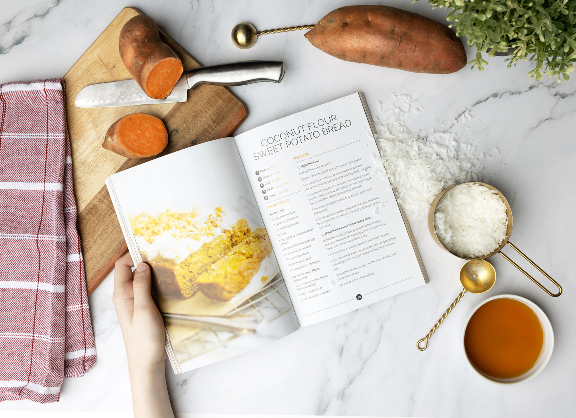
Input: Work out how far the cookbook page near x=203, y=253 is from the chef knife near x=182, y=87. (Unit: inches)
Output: 7.5
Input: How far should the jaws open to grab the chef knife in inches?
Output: 1.2
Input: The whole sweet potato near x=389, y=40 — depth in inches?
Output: 18.0
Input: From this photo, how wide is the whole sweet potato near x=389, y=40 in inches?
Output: 2.6
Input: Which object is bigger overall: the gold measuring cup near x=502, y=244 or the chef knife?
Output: chef knife
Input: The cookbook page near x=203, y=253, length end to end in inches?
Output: 9.3
